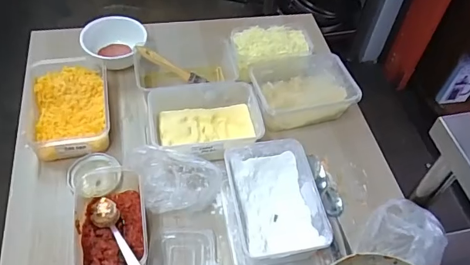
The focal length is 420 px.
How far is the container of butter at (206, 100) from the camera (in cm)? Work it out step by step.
Opposite edges: (148, 119), (263, 119)
Actual size ≈ 19.0 cm
Size in pixels = 263 - 148 = 115 px
Distance = focal length * actual size / size in pixels = 420 * 19.0 / 115 = 69.4 cm
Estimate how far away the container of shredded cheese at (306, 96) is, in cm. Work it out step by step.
Opposite edges: (260, 108), (358, 86)
Actual size ≈ 18.3 cm
Size in pixels = sqrt((358 - 260)^2 + (108 - 86)^2) = 100 px
Distance = focal length * actual size / size in pixels = 420 * 18.3 / 100 = 76.9 cm
